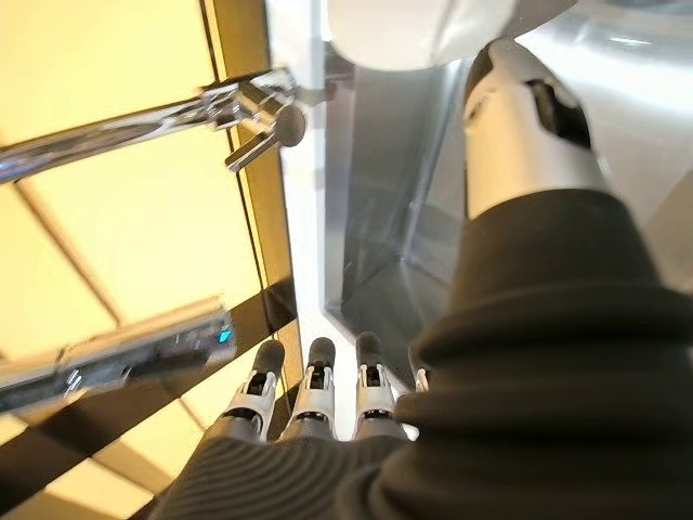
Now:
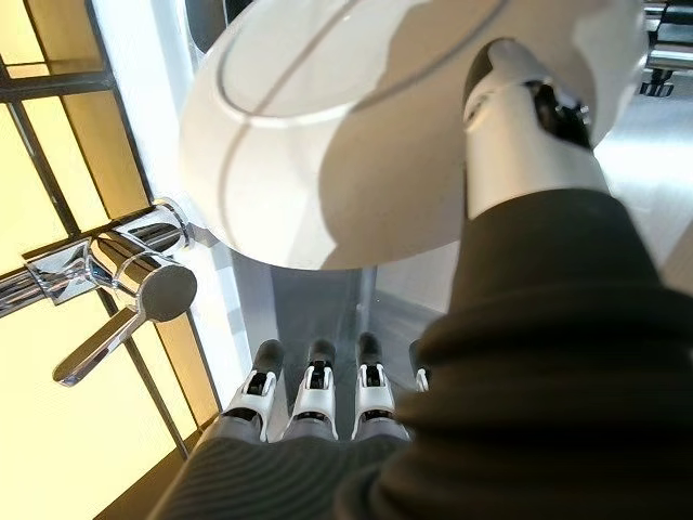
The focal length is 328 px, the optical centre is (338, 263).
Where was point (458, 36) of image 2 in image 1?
out of view
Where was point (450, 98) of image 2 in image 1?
out of view
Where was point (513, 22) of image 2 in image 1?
out of view
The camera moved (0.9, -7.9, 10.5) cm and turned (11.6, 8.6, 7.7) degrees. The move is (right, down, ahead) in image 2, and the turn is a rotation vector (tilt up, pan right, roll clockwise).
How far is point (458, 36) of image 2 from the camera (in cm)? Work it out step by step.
Same point in image 1: out of view, so can't triangulate
Estimated depth ≈ 9.6 cm
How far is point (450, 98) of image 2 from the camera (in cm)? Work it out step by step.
Same point in image 1: out of view, so can't triangulate
Estimated depth ≈ 9.3 cm
